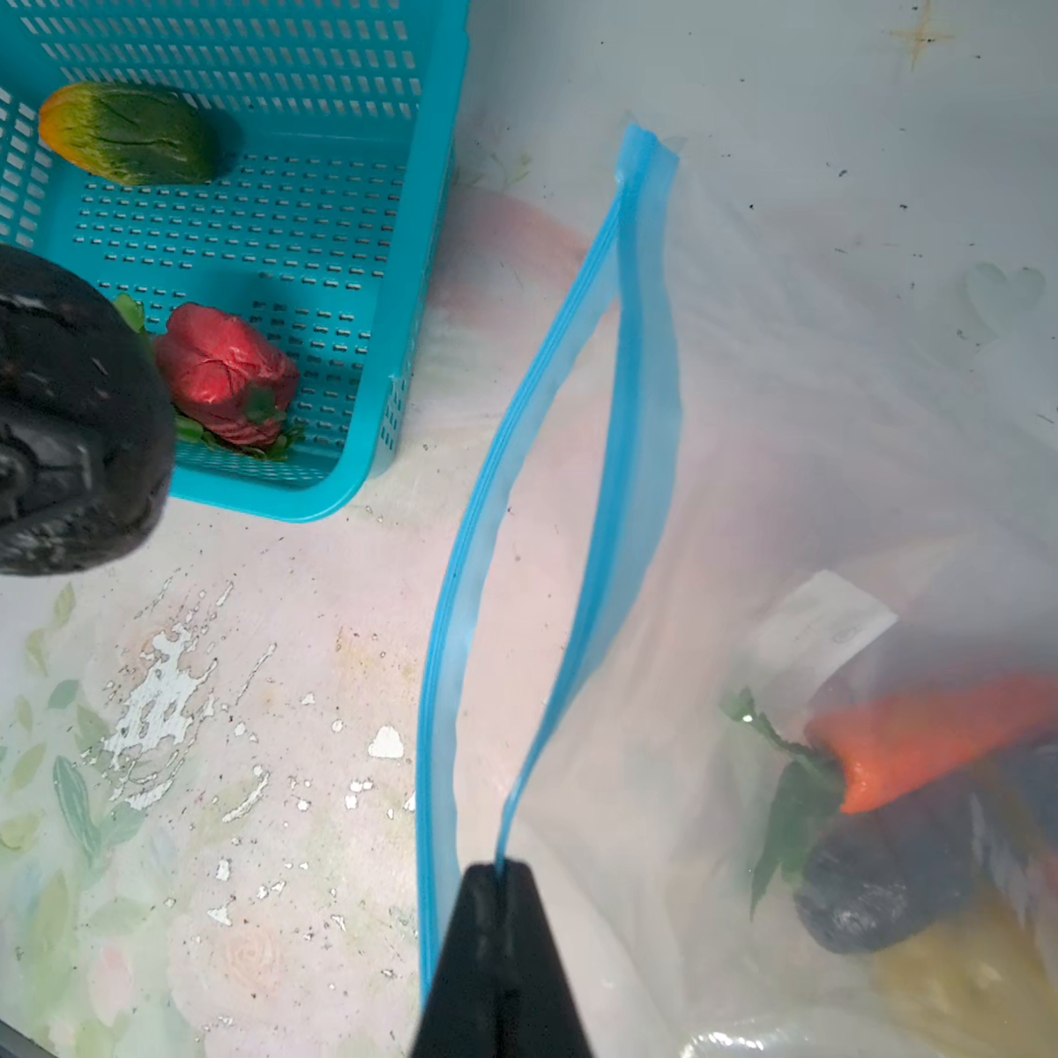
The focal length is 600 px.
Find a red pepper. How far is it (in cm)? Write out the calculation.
Pixel: (230, 376)
Opposite edges: (194, 421), (257, 331)
Size in pixels = √((257 - 194)² + (421 - 331)²) = 110 px
Physical size ≈ 5.6 cm
Depth = focal length · physical size / size in pixels = 600 · 5.6 / 110 = 30.5 cm
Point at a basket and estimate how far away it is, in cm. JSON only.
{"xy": [271, 183], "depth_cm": 38.6}
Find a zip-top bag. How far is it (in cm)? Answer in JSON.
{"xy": [913, 459], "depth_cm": 28.9}
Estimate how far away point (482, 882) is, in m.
0.087
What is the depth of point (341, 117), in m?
0.361
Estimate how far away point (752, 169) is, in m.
0.323
